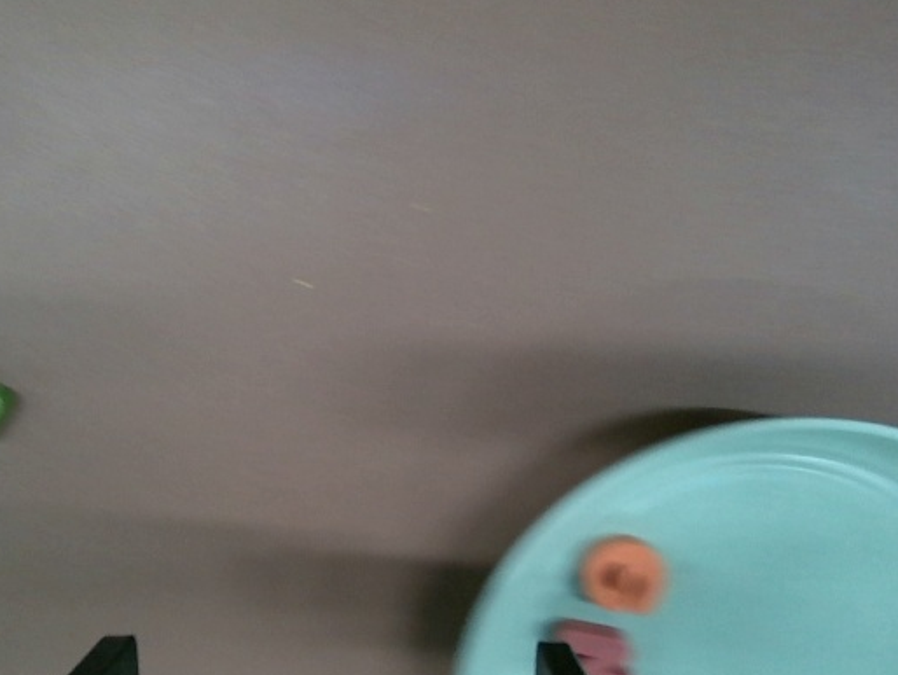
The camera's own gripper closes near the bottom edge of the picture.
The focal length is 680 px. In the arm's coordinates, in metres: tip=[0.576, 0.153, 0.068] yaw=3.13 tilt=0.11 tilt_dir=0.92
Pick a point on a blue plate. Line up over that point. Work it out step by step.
Blue plate: pixel (788, 647)
Where the gripper would land: (367, 539)
Offset right in the picture ~ 0.145 m
Offset up in the picture ~ -0.037 m
Picture right, in the arm's axes = (cos(yaw), sin(yaw)) = (cos(3.13), sin(3.13)) = (-1.000, 0.012)
Picture up, in the arm's axes = (-sin(yaw), cos(yaw)) = (-0.012, -1.000)
Move = offset right * picture right + offset up * picture up = 0.145 * (-1.000, 0.012) + (-0.037) * (-0.012, -1.000) = (-0.145, 0.039) m
Target = tip + move = (0.576, 0.153) + (-0.145, 0.039) = (0.431, 0.192) m
Length of the move = sqrt((-0.145)**2 + 0.039**2) = 0.150 m
Lined up before moving (within 0.02 m)? 0.150 >= 0.02, so no
